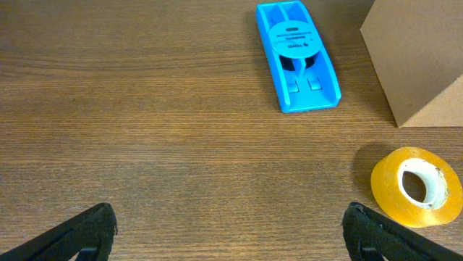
Estimate the sideways and vertical offset of the box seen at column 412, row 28 from the gripper's line of sight.
=> The offset is 15.2 centimetres right and 6.4 centimetres up.
Would the gripper still be short of the yellow tape roll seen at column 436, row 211 after advancing 10 centimetres in the direction it points? (yes/no)
=> No
Quick one: lateral offset from the jaws to the yellow tape roll?
=> It comes to 14.1 centimetres right.
If we only count the gripper's forward direction, how far is the box from the fingertips?
=> About 14.2 centimetres, forward only.
